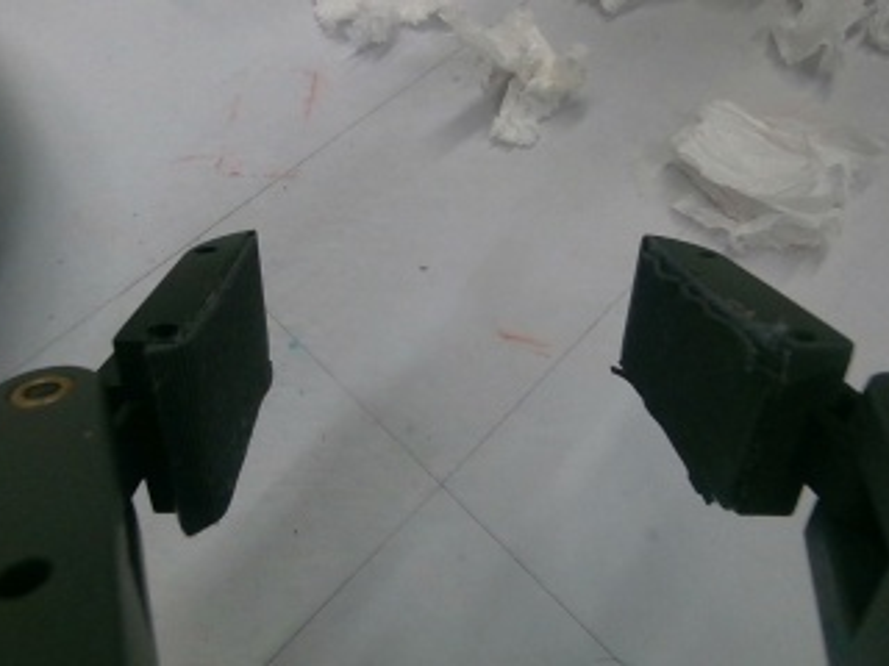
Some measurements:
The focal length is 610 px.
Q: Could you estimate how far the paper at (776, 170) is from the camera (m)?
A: 0.172
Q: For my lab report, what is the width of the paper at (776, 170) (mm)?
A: 46
